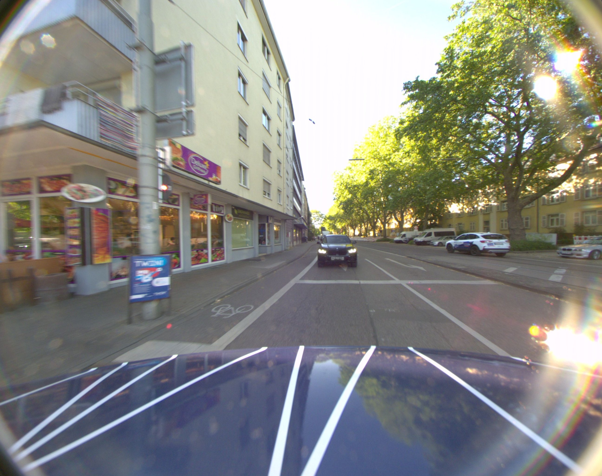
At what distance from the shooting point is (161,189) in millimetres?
4193

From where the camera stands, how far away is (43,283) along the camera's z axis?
504 centimetres

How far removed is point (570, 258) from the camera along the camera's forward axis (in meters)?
13.4

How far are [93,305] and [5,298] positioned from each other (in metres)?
1.28

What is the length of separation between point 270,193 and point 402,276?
12291 mm

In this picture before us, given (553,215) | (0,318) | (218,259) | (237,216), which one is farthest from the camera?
(553,215)

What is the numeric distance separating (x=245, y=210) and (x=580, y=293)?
13790mm

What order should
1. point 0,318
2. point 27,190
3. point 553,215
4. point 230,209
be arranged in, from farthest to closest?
1. point 553,215
2. point 230,209
3. point 27,190
4. point 0,318

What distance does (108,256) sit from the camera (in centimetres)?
560

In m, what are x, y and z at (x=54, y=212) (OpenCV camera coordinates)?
(-8.58, -0.97, 7.32)

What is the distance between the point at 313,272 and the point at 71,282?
8.33 meters

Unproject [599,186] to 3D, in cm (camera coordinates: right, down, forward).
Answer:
(3117, -568, 2216)

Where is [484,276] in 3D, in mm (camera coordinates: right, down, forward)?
(6904, 1379, 7986)

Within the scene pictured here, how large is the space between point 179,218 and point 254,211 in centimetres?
610

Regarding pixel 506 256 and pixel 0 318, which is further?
pixel 506 256

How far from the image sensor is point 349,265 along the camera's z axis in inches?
406

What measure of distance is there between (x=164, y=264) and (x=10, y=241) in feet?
20.4

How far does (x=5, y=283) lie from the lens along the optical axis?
4.49 meters

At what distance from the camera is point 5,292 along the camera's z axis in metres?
4.49

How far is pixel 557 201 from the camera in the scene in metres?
26.7

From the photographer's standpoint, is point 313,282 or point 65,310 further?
point 313,282

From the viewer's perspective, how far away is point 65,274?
5.35 metres

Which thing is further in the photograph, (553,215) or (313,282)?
(553,215)
